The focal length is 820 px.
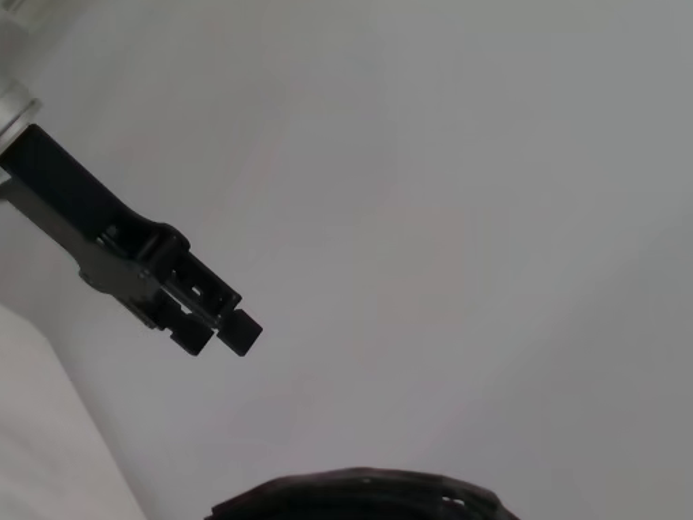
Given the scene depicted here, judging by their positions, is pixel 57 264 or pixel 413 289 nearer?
pixel 413 289

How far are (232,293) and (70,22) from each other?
2.382 feet

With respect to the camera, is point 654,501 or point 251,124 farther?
point 251,124

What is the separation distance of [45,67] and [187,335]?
678mm

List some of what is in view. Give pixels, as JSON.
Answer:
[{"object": "handle", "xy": [391, 511]}]

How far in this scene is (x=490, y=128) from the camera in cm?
62.5

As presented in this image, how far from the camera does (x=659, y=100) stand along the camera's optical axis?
560mm

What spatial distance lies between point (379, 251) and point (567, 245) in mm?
148

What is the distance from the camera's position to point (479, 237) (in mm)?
590

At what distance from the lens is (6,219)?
904 mm

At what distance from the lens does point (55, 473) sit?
603 millimetres

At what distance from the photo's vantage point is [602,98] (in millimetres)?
585

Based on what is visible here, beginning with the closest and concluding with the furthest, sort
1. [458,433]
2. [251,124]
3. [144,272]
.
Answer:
[144,272] < [458,433] < [251,124]

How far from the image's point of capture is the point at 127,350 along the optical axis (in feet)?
2.391

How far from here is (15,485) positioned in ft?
1.813

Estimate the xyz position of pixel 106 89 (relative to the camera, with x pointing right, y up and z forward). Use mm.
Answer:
(-256, 183, 906)

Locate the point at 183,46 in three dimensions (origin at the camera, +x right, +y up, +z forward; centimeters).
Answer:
(-16.6, 21.8, 86.2)

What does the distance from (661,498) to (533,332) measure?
13.1 centimetres
